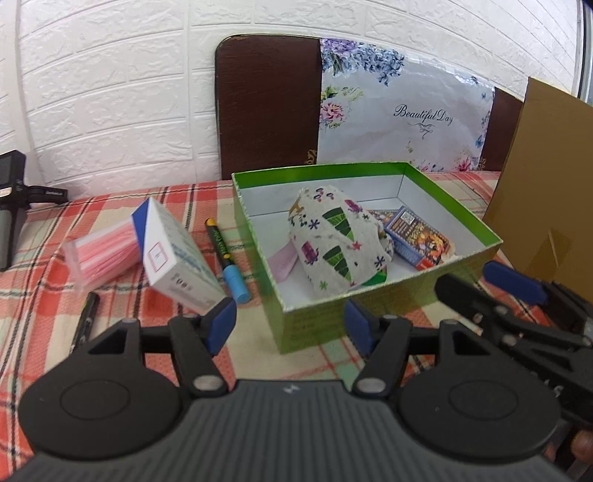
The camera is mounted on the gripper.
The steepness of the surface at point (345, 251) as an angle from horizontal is 39°.
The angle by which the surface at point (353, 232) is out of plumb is 71°.
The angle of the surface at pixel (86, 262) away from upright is 79°.
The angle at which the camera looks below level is 39°.
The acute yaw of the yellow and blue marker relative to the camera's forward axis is 32°.
